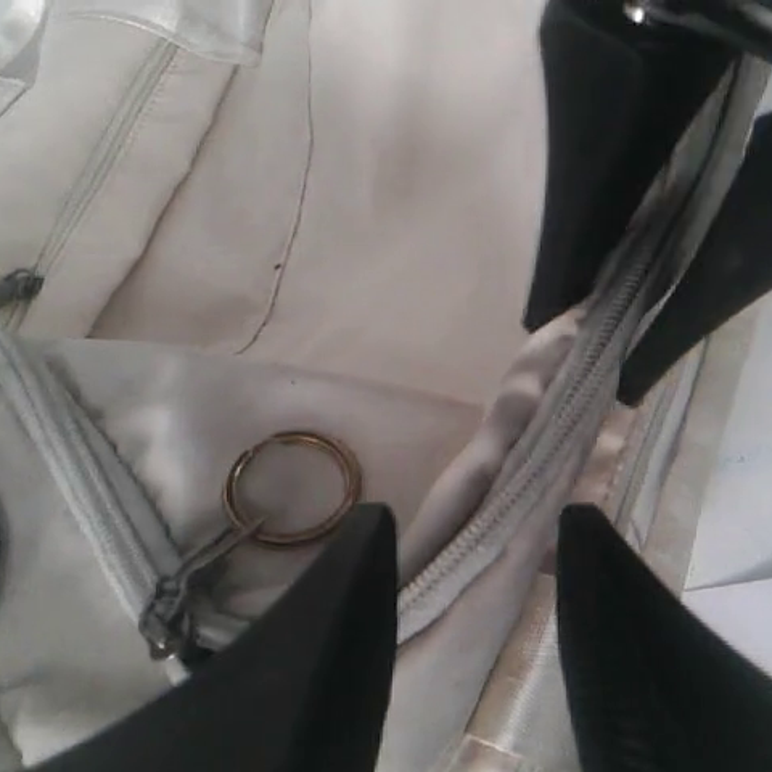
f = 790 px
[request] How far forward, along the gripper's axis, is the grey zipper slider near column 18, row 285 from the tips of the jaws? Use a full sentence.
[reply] To be level with the grey zipper slider near column 18, row 285, the gripper must still advance 236 mm.
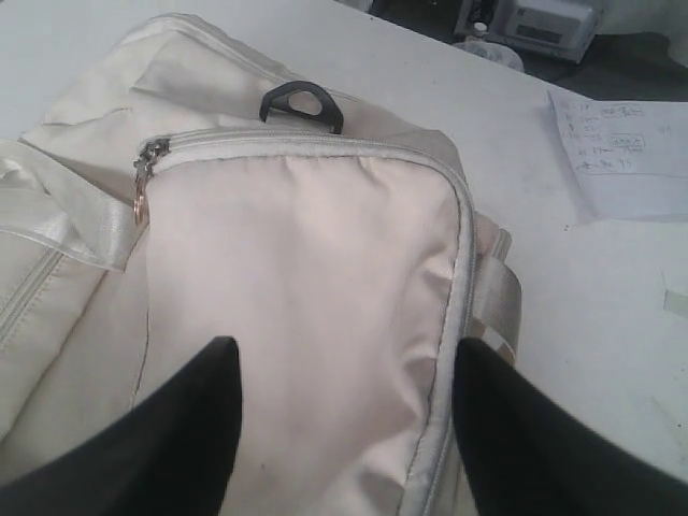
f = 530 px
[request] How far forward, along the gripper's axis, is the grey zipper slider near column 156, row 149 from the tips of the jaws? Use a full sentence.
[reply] To be level with the grey zipper slider near column 156, row 149, the gripper must still advance 167 mm.
